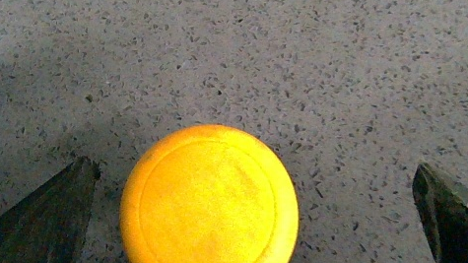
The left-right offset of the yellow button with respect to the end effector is 10 mm left.
